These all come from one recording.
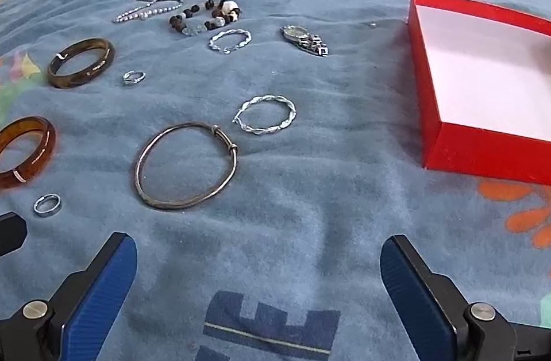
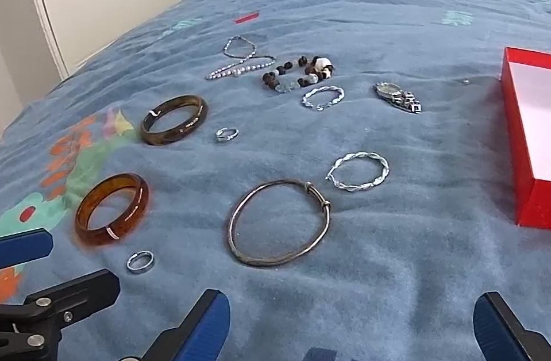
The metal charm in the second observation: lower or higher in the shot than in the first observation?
lower
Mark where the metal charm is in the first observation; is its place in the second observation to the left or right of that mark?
right
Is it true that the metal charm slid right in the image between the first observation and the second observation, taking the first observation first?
yes
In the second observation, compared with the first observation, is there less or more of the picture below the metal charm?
less
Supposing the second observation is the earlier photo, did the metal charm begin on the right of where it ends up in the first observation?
yes
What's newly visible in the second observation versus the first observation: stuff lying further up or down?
up
